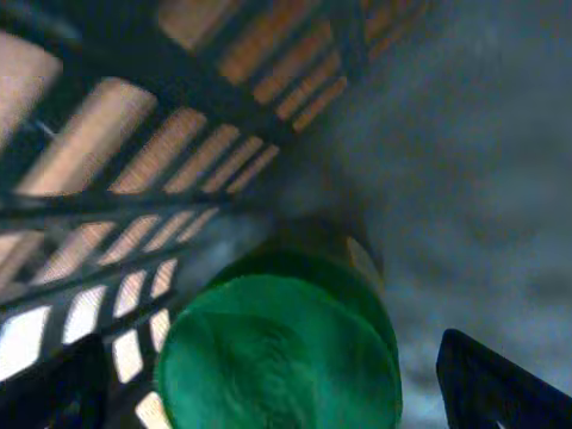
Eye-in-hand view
Query: Range to the round green-lidded container seen at (279, 350)? Reply in plain English. If something is missing from the image, reply NOT_FOUND.
Result: 9.8 centimeters.
